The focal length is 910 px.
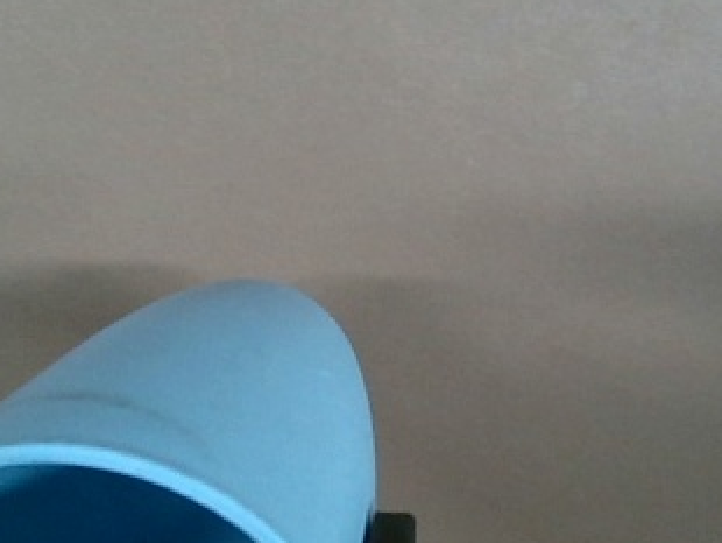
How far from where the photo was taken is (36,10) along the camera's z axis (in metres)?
0.261

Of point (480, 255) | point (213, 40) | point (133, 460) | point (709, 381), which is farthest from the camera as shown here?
point (709, 381)

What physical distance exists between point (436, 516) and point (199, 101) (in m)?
0.158

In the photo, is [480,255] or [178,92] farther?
[480,255]

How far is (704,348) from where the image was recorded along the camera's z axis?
1.021 feet

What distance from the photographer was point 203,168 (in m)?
0.276

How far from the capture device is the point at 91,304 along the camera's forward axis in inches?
11.04

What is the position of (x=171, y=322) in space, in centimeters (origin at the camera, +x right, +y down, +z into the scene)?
(-3.6, 1.0, 17.3)

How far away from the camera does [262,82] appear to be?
0.897 ft

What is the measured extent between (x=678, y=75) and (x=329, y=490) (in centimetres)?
20.9

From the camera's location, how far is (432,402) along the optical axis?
0.301m

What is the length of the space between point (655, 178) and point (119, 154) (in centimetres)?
17.1

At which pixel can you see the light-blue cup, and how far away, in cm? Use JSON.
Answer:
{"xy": [140, 471], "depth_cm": 11.8}

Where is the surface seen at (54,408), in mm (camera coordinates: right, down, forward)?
(-43, 19, 130)

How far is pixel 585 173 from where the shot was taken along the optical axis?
0.959 ft

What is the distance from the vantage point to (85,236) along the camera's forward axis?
0.276 meters

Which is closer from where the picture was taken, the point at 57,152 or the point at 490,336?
the point at 57,152
